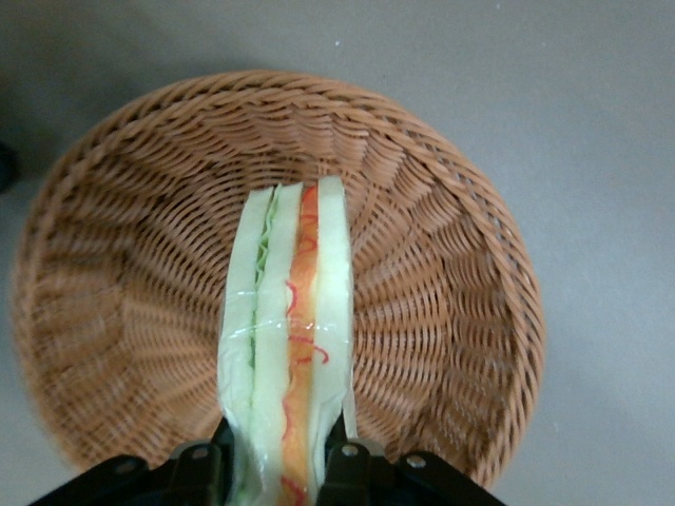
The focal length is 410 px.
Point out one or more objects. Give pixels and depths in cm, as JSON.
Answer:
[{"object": "sandwich", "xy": [287, 328], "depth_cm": 13.1}, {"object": "round reddish-brown basket", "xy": [128, 265], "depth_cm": 24.0}]

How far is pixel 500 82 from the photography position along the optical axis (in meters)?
0.207

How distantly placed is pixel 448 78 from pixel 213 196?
14.2 centimetres

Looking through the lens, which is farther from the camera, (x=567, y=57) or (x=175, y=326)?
(x=175, y=326)

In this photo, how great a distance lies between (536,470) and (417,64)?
0.244m

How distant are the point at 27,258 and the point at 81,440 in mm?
100

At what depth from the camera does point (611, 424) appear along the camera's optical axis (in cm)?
23.8

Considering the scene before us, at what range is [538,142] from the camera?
0.211m

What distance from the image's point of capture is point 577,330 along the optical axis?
0.229 metres

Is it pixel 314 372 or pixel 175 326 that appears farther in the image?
pixel 175 326

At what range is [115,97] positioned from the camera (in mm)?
224

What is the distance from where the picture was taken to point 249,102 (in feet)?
0.604

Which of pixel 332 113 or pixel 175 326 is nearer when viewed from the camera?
pixel 332 113

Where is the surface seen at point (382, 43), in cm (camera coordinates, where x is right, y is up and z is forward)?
(2.1, 10.9, 20.7)

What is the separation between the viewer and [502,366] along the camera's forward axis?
0.213m

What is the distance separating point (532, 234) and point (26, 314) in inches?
10.57

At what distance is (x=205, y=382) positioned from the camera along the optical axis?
0.837 feet

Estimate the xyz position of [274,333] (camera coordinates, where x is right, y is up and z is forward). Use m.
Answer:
(-0.021, -0.024, 0.131)
